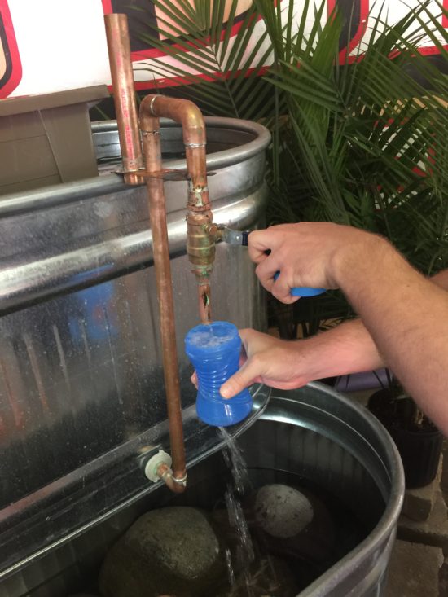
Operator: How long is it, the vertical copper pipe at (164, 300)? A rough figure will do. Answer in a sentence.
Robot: That's around 50 cm.
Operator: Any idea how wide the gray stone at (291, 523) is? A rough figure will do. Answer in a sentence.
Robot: That'd be about 17 cm.
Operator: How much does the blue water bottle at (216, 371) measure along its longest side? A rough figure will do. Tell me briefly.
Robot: around 14 cm
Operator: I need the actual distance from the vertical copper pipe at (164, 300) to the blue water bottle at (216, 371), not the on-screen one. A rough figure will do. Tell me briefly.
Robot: roughly 12 cm
